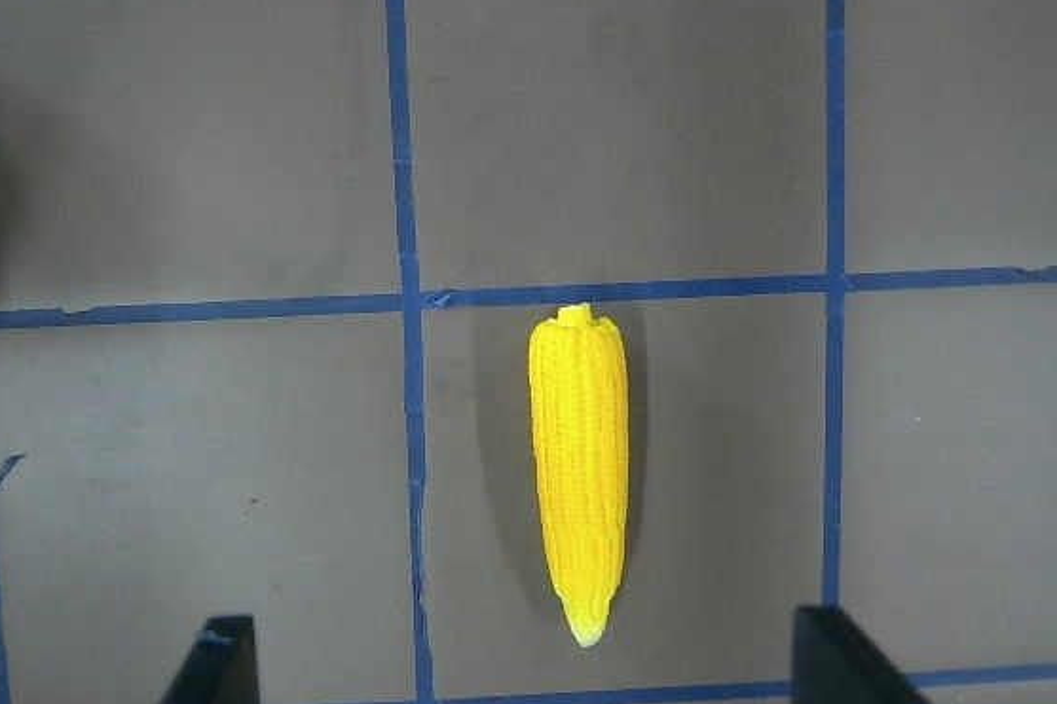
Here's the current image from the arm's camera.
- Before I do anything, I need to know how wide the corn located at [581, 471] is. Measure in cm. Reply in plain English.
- To grasp the corn located at [581, 471], the gripper must open about 5.0 centimeters.
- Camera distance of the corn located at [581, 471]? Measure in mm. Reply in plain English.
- The corn located at [581, 471] has a depth from the camera of 454 millimeters.
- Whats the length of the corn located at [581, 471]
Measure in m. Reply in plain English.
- In the real world, the longest dimension of the corn located at [581, 471] is about 0.188 meters.
